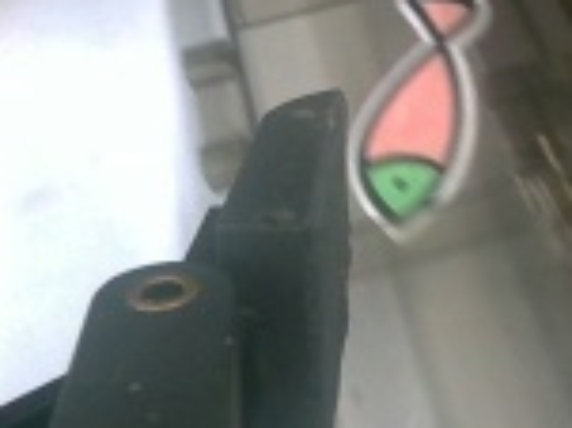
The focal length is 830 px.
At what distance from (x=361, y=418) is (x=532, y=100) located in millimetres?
95

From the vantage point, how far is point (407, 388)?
179 mm

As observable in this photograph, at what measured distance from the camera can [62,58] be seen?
24.3cm

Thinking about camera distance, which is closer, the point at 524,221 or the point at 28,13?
the point at 524,221

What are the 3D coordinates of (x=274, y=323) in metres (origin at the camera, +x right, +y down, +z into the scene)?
(-0.001, 0.010, 0.075)

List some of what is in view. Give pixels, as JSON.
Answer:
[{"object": "pink fish sticker", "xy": [418, 115]}]

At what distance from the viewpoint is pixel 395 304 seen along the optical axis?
190 mm

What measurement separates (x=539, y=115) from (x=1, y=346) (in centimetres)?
14.1

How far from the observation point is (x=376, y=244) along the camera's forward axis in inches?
7.78

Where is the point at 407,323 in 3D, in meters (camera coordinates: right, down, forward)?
(0.028, 0.025, 0.187)

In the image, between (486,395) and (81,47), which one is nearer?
(486,395)

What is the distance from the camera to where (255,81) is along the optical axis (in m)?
0.230

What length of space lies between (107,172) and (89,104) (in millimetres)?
24

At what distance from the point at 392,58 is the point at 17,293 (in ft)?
0.371

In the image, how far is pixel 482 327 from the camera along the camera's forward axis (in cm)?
18.3

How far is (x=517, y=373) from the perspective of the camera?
177mm

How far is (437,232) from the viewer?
0.197 m
